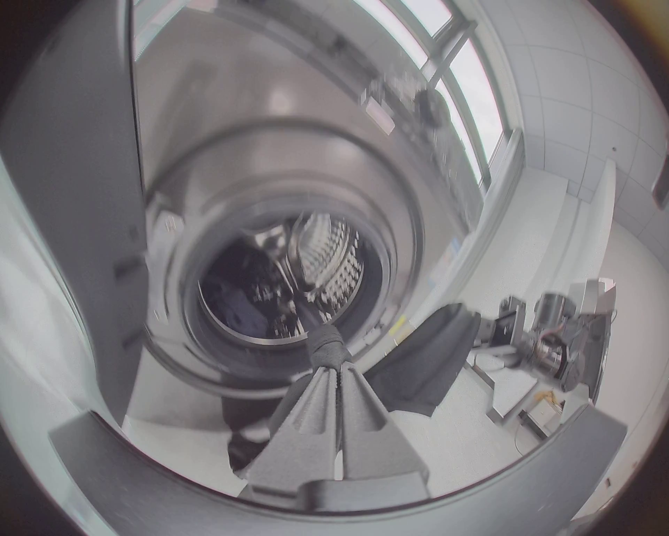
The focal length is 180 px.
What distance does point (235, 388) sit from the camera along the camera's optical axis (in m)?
0.29

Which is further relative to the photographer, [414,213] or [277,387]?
[277,387]

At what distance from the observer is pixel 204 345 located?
0.21 m

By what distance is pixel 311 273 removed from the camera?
0.61 meters

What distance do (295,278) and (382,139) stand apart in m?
0.48

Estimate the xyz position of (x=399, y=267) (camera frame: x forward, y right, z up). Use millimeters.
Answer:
(311, 116, 1)

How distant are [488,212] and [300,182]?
2.29 meters

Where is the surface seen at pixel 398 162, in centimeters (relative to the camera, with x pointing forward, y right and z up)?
(19.9, 7.9, 13.0)

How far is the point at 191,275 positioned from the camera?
168mm

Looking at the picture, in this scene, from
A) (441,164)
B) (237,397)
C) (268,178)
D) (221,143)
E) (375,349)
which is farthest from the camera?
(375,349)

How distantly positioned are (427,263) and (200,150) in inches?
14.97

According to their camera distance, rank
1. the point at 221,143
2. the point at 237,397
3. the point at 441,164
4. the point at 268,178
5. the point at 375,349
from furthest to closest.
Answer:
the point at 375,349 > the point at 237,397 > the point at 441,164 > the point at 268,178 > the point at 221,143

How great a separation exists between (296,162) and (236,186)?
0.208ft

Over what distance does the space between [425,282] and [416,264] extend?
2.92 inches

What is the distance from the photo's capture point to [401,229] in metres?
0.27

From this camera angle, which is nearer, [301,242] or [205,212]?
[205,212]

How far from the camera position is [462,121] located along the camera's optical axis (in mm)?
1095

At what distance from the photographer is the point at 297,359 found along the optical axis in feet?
1.15

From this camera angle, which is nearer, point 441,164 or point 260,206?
point 260,206

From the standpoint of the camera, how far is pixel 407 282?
34.5 centimetres

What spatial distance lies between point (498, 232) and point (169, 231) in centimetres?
289.4

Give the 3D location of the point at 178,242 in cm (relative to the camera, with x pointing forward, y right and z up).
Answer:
(14.8, -15.6, 2.6)

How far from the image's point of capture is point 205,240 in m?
0.16
